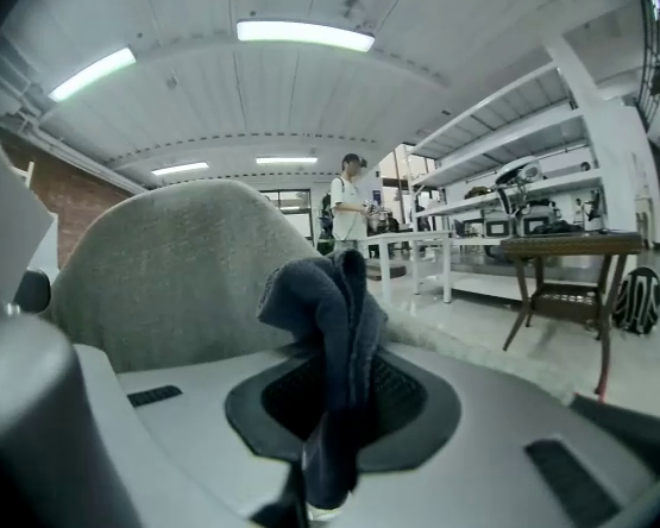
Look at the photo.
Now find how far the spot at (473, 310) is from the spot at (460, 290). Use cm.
64.6 cm
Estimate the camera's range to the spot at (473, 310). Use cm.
131.4 cm
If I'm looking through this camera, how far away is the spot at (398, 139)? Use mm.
2840 mm
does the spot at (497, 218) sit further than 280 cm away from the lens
no
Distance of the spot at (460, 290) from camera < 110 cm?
no
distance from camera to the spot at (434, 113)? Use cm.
193.4 cm
